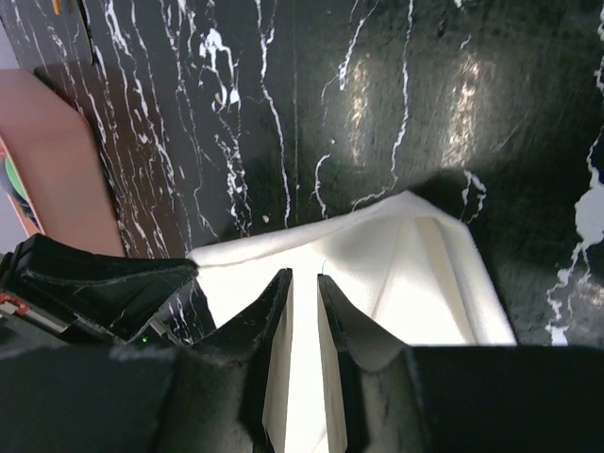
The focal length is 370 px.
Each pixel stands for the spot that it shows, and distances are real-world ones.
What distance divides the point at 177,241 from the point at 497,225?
0.302m

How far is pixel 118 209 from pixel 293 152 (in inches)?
14.34

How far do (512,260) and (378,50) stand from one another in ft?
0.292

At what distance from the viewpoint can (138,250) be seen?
0.480m

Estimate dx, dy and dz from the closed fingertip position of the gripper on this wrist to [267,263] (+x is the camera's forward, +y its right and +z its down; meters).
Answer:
(0.095, -0.023, 0.003)

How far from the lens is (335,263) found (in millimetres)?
198

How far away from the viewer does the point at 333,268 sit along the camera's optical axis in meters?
0.200

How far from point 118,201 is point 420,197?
0.413 metres

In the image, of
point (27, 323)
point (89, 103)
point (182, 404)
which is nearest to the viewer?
point (182, 404)

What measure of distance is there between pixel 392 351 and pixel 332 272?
130 mm

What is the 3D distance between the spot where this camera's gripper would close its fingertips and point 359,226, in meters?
0.042

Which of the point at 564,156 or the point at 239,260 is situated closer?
the point at 564,156

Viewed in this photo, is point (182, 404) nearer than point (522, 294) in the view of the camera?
Yes

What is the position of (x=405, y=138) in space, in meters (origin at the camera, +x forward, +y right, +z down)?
(0.140, 0.038, -0.035)

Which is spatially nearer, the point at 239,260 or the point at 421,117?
the point at 421,117

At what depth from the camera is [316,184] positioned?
0.186 metres

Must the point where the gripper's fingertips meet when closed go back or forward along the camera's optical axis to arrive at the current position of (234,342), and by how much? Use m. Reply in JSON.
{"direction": "back", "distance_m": 0.072}

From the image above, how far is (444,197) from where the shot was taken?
0.455ft

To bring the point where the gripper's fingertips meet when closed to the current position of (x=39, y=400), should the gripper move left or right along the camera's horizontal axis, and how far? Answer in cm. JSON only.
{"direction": "left", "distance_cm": 2.1}

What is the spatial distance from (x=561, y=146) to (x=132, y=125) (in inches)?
12.76

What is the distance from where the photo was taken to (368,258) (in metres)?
0.178

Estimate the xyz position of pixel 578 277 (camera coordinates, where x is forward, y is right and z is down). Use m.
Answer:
(0.116, 0.087, 0.015)

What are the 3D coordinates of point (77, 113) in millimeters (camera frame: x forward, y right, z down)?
(415, -259, -133)

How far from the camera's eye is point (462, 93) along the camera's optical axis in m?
0.119

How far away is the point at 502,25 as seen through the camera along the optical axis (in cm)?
10.4

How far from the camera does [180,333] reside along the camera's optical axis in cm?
49.6

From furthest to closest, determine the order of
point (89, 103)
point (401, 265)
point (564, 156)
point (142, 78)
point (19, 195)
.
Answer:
point (19, 195) → point (89, 103) → point (142, 78) → point (401, 265) → point (564, 156)
